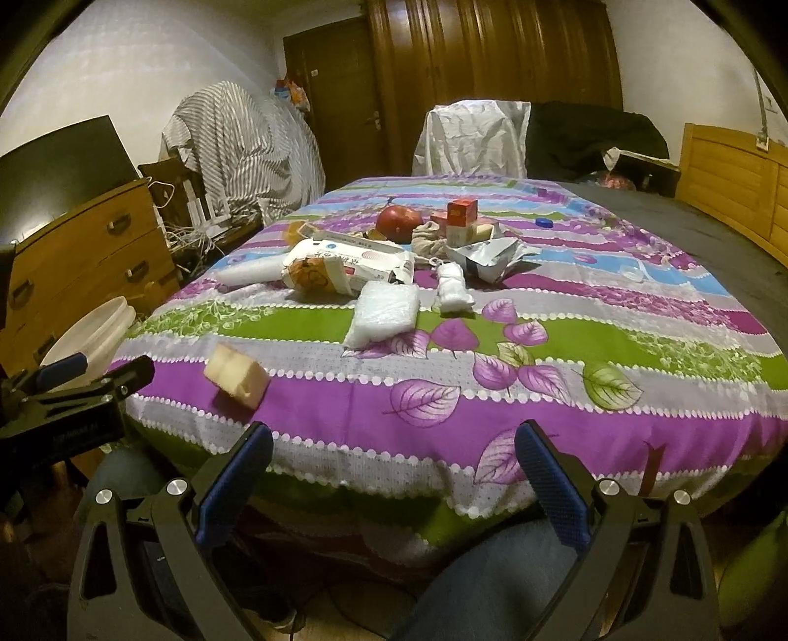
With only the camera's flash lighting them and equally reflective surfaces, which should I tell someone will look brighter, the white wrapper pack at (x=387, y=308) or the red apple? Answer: the white wrapper pack
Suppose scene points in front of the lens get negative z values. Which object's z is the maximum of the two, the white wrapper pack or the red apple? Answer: the white wrapper pack
